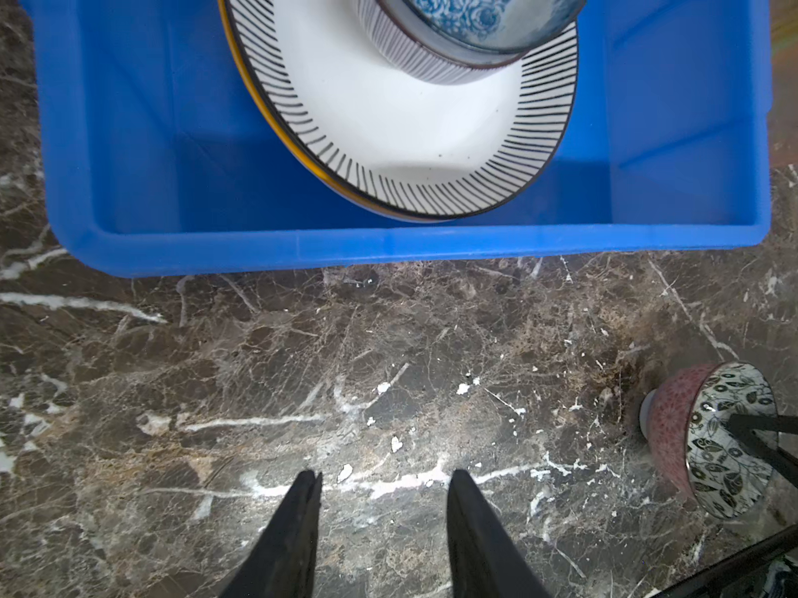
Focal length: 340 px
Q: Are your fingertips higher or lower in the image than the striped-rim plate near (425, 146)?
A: lower
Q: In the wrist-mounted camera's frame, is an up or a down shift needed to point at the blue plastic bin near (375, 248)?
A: up
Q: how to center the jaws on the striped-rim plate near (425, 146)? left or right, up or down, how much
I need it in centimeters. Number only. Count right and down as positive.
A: (+2.9, -7.4)
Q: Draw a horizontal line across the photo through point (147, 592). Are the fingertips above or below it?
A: above
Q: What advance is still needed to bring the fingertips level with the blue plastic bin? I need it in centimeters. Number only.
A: 6.5
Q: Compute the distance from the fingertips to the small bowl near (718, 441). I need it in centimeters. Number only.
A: 35.2
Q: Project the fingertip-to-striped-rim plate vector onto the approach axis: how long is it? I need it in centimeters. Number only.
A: 16.5
